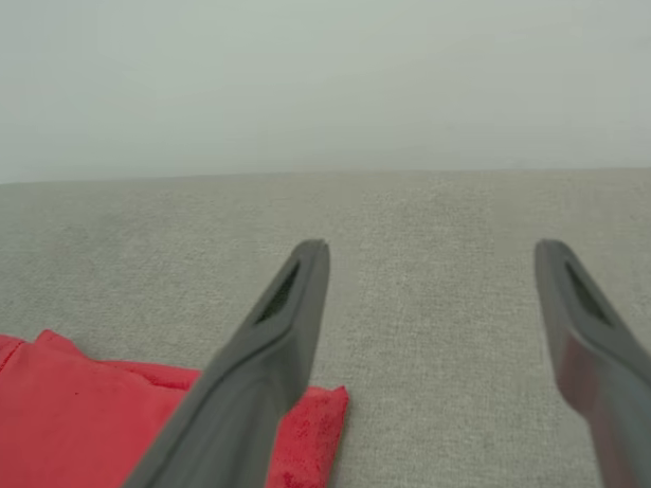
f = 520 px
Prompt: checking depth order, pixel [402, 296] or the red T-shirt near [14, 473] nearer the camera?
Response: the red T-shirt near [14, 473]

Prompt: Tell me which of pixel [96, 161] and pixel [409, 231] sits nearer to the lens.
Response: pixel [409, 231]

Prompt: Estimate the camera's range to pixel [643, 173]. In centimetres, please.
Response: 43 cm

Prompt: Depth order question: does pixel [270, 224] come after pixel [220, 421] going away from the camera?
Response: yes

